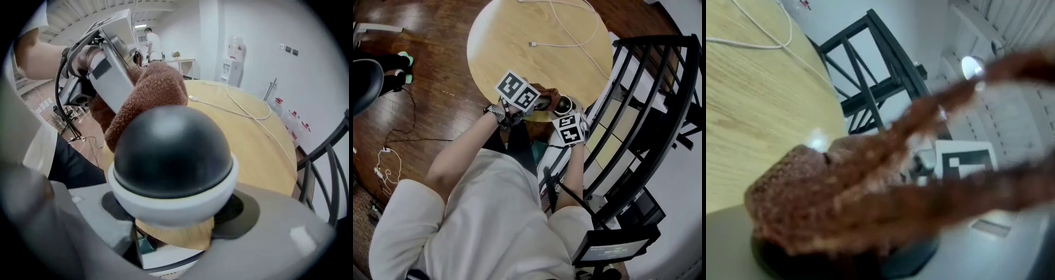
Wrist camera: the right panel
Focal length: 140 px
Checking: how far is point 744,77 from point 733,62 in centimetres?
about 2.3 cm

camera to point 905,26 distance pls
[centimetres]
about 182.4 cm

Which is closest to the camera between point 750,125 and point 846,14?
point 750,125

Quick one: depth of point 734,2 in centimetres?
about 6.9 cm

